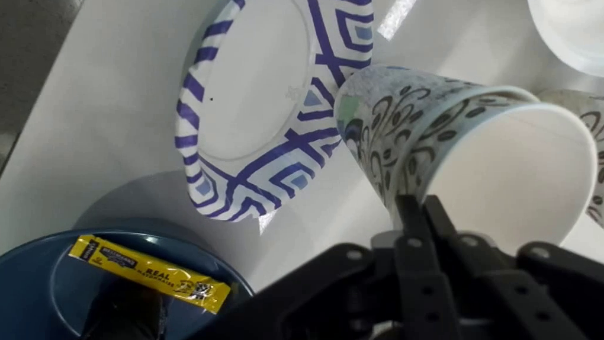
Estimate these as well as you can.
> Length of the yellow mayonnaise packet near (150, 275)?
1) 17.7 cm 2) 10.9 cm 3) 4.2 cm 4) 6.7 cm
2)
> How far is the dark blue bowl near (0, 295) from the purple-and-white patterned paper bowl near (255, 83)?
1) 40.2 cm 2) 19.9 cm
2)
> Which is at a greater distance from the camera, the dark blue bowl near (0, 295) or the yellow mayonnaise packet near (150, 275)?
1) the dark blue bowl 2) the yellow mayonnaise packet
2)
